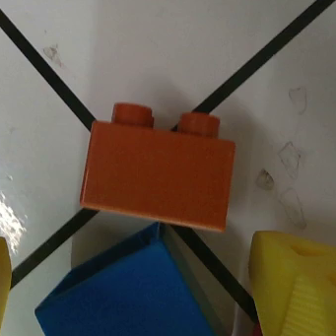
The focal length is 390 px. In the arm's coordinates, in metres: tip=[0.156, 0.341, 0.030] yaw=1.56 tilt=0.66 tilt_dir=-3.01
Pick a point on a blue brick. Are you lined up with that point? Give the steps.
Blue brick: pixel (119, 296)
Spot straight below the gripper: (127, 255)
Offset right in the image ~ -0.001 m
Offset up in the image ~ -0.006 m
Image right, in the arm's axes = (cos(yaw), sin(yaw)) = (cos(1.56), sin(1.56)) = (0.011, 1.000)
Image up, in the arm's axes = (-sin(yaw), cos(yaw)) = (-1.000, 0.011)
Move = offset right * image right + offset up * image up = -0.001 * (0.011, 1.000) + (-0.006) * (-1.000, 0.011) = (0.006, -0.001) m
Goal = tip + move = (0.156, 0.341) + (0.006, -0.001) = (0.162, 0.340) m
Length of the move = sqrt(0.006**2 + (-0.001)**2) = 0.006 m
Lined up (within 0.02 m)? 0.006 < 0.02, so yes
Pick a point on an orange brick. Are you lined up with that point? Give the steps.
Orange brick: pixel (159, 172)
Spot straight below the gripper: (127, 255)
Offset right in the image ~ 0.009 m
Offset up in the image ~ 0.020 m
Image right, in the arm's axes = (cos(yaw), sin(yaw)) = (cos(1.56), sin(1.56)) = (0.011, 1.000)
Image up, in the arm's axes = (-sin(yaw), cos(yaw)) = (-1.000, 0.011)
Move = offset right * image right + offset up * image up = 0.009 * (0.011, 1.000) + 0.020 * (-1.000, 0.011) = (-0.020, 0.009) m
Goal = tip + move = (0.156, 0.341) + (-0.020, 0.009) = (0.136, 0.350) m
Length of the move = sqrt((-0.020)**2 + 0.009**2) = 0.022 m
Lined up (within 0.02 m)? 0.022 >= 0.02, so no
